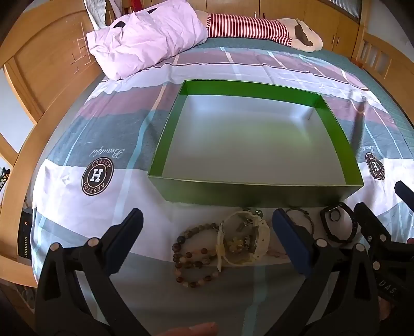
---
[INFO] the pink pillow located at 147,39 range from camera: 42.3 cm
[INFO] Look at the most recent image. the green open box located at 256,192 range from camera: 16.6 cm
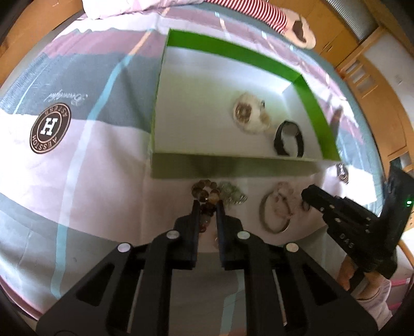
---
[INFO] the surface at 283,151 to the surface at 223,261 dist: 20.4 cm
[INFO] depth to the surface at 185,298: 12.7 cm
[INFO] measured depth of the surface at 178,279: 13.4 cm
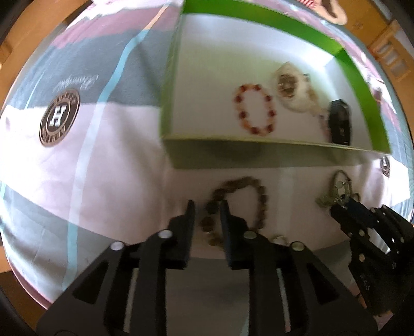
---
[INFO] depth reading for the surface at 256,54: 17.9 cm
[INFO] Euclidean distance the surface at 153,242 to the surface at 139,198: 6.4 cm
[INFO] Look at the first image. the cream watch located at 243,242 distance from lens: 17.4 cm
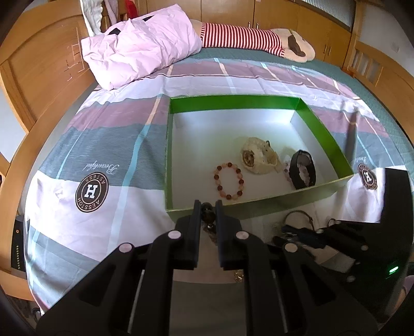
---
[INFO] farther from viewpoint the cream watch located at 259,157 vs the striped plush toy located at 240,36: The striped plush toy
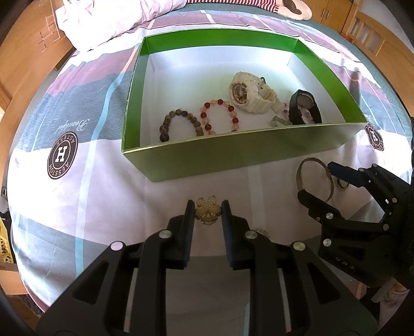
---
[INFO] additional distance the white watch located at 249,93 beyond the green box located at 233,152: 3.9 cm
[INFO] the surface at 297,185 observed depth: 16.2 cm
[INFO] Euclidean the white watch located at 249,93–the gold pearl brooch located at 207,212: 13.8 cm
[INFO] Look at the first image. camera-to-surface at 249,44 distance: 62.9 cm
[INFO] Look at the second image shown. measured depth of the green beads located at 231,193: 18.9 cm
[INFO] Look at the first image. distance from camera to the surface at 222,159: 24.8 cm
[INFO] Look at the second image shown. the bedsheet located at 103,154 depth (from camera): 15.2 cm
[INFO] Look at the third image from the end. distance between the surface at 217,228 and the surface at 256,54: 22.6 cm
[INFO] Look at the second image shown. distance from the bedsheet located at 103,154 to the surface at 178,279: 15.8 cm
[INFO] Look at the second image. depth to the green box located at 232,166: 14.7 cm
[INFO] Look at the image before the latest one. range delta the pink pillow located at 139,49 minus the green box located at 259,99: 15.0 cm
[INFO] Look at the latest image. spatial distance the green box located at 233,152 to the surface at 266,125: 9.2 cm
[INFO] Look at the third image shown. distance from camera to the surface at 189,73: 15.6 cm
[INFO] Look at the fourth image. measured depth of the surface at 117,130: 31.6 cm
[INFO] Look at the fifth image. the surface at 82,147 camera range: 17.5 cm
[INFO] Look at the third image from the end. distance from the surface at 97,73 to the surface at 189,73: 12.5 cm
